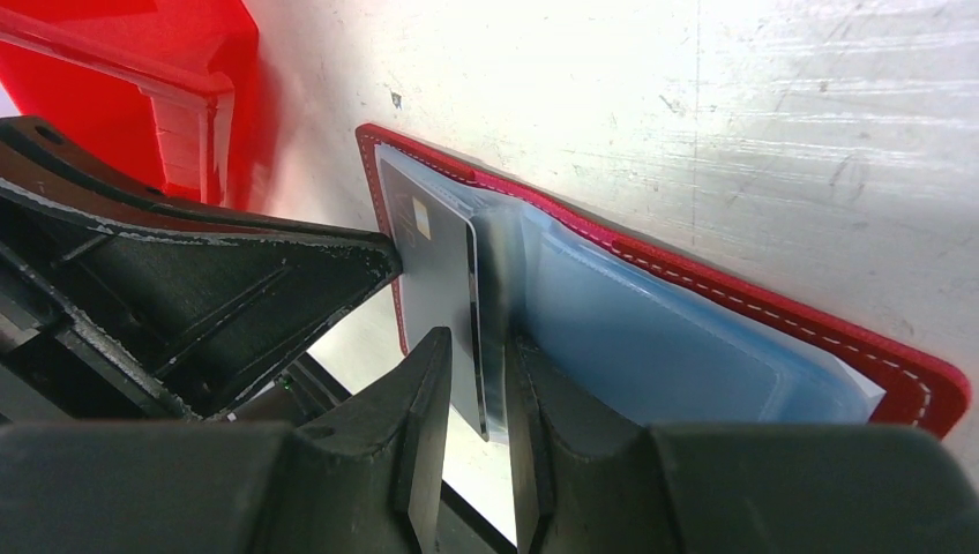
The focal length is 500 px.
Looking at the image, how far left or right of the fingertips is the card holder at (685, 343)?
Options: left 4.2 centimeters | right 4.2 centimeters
right 4.2 centimeters

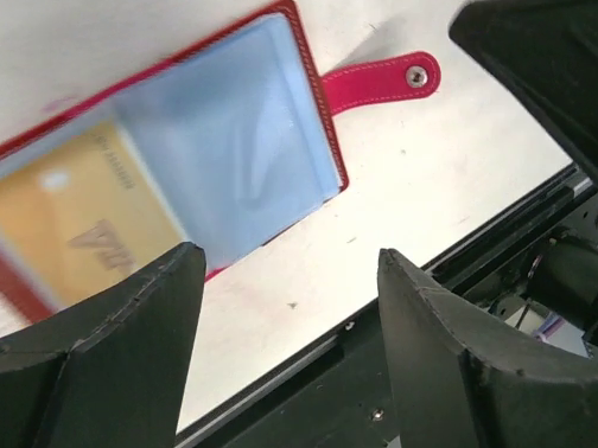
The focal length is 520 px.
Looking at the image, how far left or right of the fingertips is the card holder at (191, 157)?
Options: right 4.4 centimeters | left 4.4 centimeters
left 4.4 centimeters

